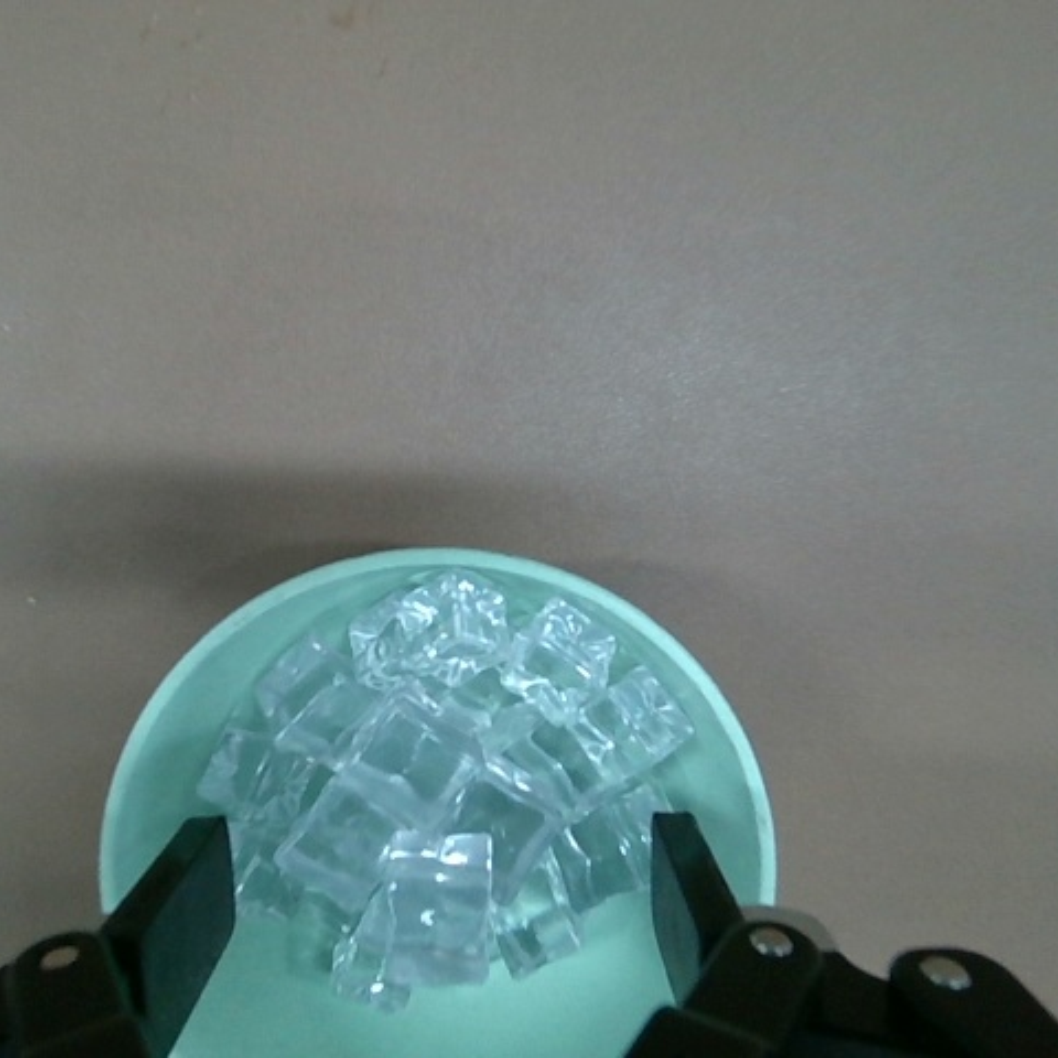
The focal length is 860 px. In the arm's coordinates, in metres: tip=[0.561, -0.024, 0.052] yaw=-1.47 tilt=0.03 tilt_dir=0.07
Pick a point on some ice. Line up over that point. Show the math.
Ice: pixel (563, 651)
Going straight down, the gripper lands at: (447, 786)
Gap right in the picture ≈ 0.026 m
Gap up in the picture ≈ 0.034 m
Picture right, in the arm's axes = (cos(yaw), sin(yaw)) = (cos(-1.47), sin(-1.47)) = (0.101, -0.995)
Picture up, in the arm's axes = (-sin(yaw), cos(yaw)) = (0.995, 0.101)
Move = gap right · picture right + gap up · picture up = 0.026 · (0.101, -0.995) + 0.034 · (0.995, 0.101) = (0.036, -0.022) m
Goal = tip + move = (0.561, -0.024) + (0.036, -0.022) = (0.597, -0.046) m
Length of the move = √(0.036² + (-0.022)²) = 0.042 m
Lined up before moving (within 0.02 m)? 0.042 ≥ 0.02, so no
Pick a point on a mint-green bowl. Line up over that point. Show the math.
Mint-green bowl: pixel (587, 1003)
Going straight down, the gripper lands at: (447, 786)
Gap right in the picture ≈ 0.031 m
Gap up in the picture ≈ -0.049 m
Picture right, in the arm's axes = (cos(yaw), sin(yaw)) = (cos(-1.47), sin(-1.47)) = (0.101, -0.995)
Picture up, in the arm's axes = (-sin(yaw), cos(yaw)) = (0.995, 0.101)
Move = gap right · picture right + gap up · picture up = 0.031 · (0.101, -0.995) + (-0.049) · (0.995, 0.101) = (-0.046, -0.036) m
Goal = tip + move = (0.561, -0.024) + (-0.046, -0.036) = (0.515, -0.060) m
Length of the move = √((-0.046)² + (-0.036)²) = 0.058 m
Lined up before moving (within 0.02 m)? 0.058 ≥ 0.02, so no
